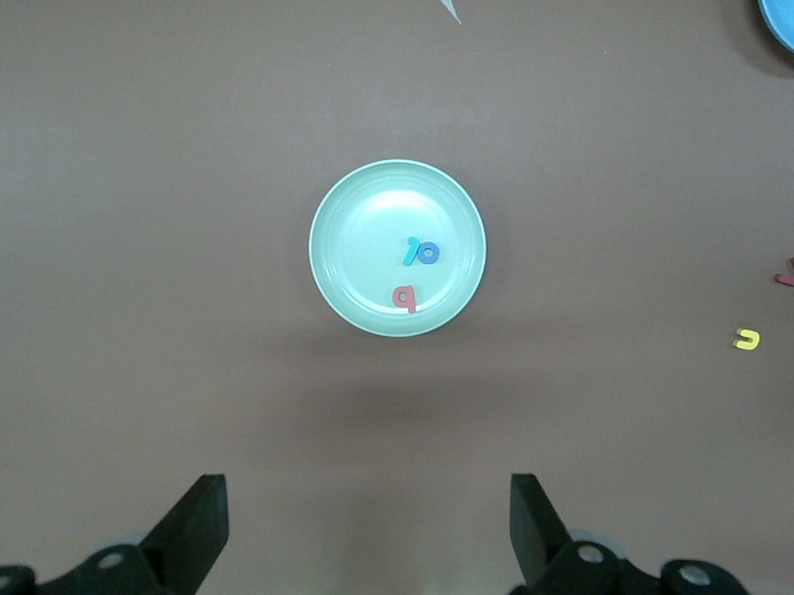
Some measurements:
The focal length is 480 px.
For the fingertips to be even with the green plate at (x=398, y=234), the arm must advance 40.0 cm.
I need to move sideways to line up with the green plate at (x=398, y=234), and the move is 0.7 cm to the right.
The up/down offset of the green plate at (x=398, y=234) from the tool axis, in the tool frame, is 10.6 cm up.
